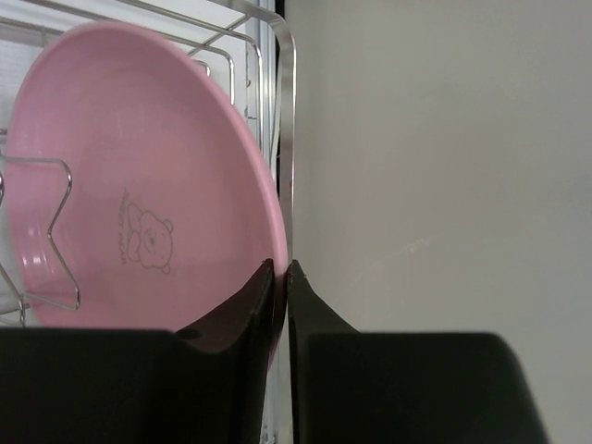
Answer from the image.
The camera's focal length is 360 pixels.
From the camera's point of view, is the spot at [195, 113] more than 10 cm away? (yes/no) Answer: yes
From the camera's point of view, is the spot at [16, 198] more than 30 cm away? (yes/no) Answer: no
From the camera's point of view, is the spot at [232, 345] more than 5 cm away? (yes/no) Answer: yes
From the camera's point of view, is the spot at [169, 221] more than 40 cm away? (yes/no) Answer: no
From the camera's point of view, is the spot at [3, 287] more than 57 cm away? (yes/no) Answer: no
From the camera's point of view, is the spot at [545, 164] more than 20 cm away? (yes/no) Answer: yes
